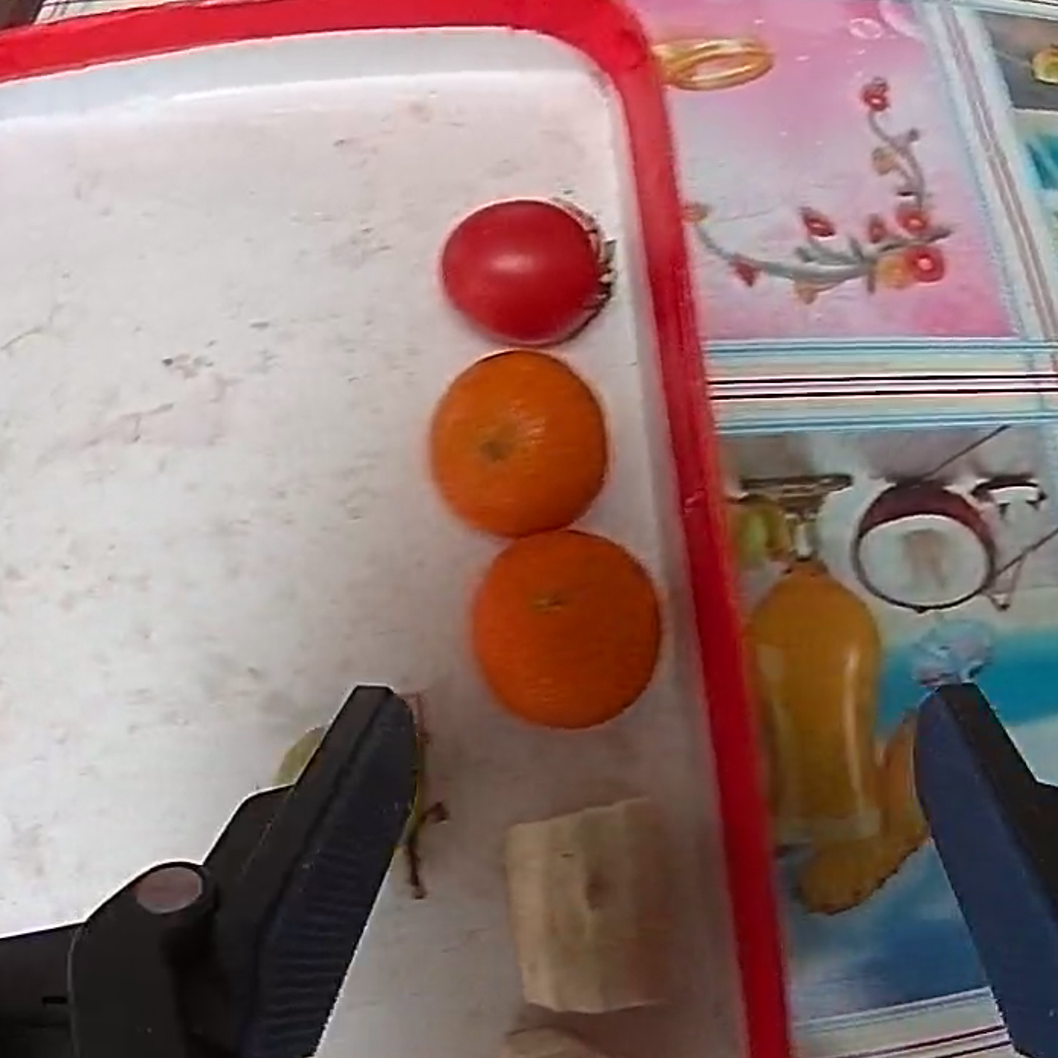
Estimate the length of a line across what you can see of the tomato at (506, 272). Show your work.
Real span ≈ 3.5 cm
Edge pixels: (440, 272), (608, 272)
Apparent span = 608 − 440 = 168 px
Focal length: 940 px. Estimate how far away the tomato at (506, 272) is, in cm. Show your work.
Depth = focal length × real span / apparent span = 940 × 3.5 / 168 = 19.6 cm
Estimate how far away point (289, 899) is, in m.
0.075
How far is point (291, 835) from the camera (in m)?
0.083
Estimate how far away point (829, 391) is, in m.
0.213
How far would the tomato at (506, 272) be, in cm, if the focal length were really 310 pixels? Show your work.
Depth = focal length × real span / apparent span = 310 × 3.5 / 168 = 6.5 cm
